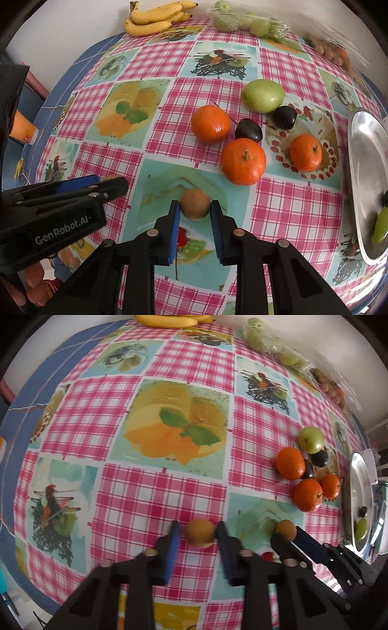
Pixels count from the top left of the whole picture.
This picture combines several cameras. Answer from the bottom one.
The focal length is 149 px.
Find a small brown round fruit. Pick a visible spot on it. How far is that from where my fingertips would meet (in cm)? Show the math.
Where the fingertips would meet: pixel (196, 524), depth ≈ 13.1 cm
Small brown round fruit: pixel (201, 533), depth ≈ 11.3 cm
Ahead = object depth - fingertip depth = 11.3 - 13.1 = -1.8 cm
Right of the fingertips ≈ 0.4 cm
Down from the fingertips ≈ 0.3 cm
Distance = sqrt(ahead^2 + right^2 + down^2) = sqrt((-1.8)^2 + 0.4^2 + 0.3^2) = 1.9 cm
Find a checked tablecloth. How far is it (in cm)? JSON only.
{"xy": [136, 499], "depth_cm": 12.9}
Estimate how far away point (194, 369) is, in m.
0.167
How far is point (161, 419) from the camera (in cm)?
14.6
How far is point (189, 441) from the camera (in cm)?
14.7
